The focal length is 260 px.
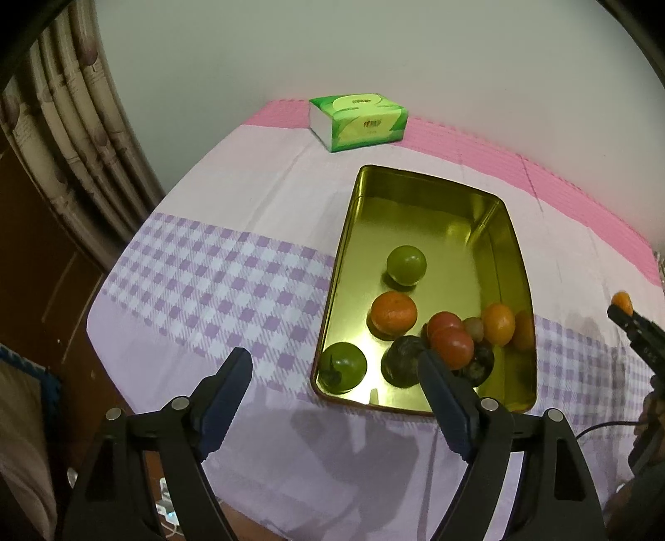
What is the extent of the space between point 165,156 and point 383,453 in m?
1.062

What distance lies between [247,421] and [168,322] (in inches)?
4.94

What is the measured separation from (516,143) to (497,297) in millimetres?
402

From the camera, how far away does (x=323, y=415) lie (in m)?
0.181

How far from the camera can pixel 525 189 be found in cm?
33.4

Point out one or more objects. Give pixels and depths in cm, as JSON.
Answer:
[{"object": "pink-and-lilac checked cloth", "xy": [216, 283], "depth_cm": 23.7}]

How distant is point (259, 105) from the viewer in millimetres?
504

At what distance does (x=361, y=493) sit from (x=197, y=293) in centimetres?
23.6

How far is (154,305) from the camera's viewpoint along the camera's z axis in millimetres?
223

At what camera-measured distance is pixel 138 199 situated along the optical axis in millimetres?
797

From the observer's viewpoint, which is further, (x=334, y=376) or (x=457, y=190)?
(x=457, y=190)

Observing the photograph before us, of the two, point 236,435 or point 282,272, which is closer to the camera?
point 236,435

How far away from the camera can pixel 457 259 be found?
25.4 centimetres

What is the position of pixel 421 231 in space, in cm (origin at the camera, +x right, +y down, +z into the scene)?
(9.9, -5.6, 27.1)

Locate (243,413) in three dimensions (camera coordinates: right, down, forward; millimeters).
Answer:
(-73, 107, 179)

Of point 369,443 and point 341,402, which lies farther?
point 369,443

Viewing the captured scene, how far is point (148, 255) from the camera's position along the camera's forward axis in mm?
255

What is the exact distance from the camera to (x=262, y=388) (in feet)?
0.623
